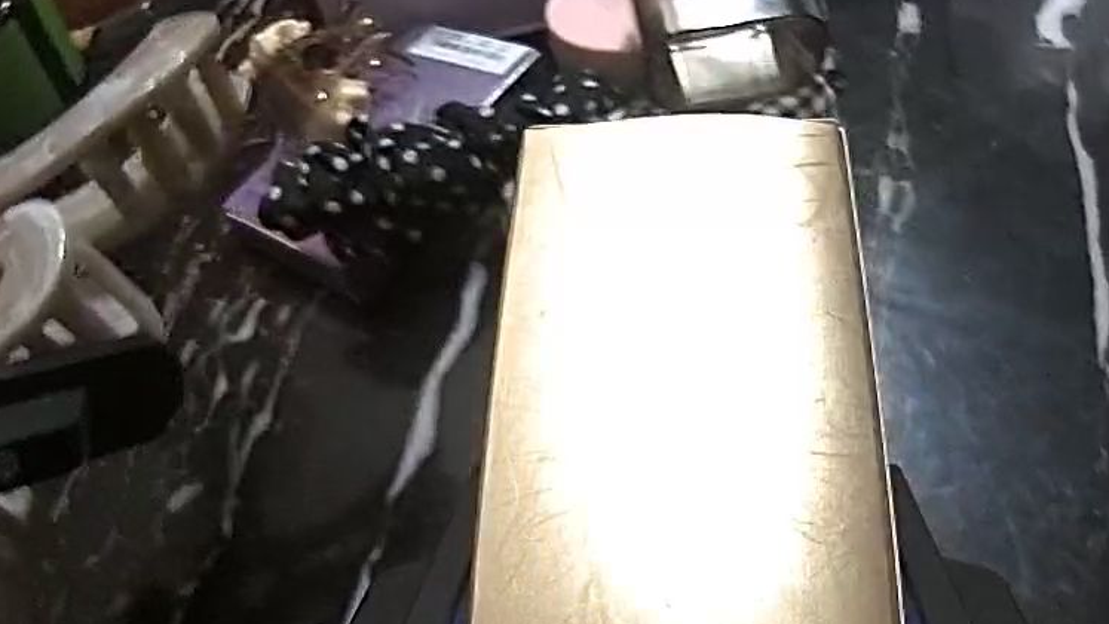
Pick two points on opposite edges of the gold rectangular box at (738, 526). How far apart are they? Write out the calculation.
Actual size: about 4.4 cm
Edge pixels: (477, 526), (892, 526)
Size in the image = 892 - 477 = 415 px
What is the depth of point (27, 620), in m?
0.163
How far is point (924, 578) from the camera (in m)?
0.090
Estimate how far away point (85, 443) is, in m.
0.112
